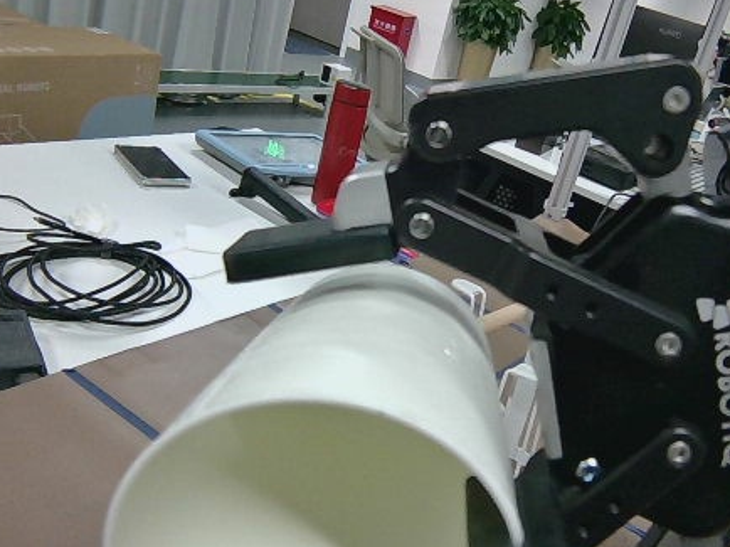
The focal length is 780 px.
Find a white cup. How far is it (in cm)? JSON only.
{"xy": [310, 477], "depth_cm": 17.6}
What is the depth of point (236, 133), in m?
1.526
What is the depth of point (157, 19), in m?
3.947
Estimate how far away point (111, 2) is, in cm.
371.3
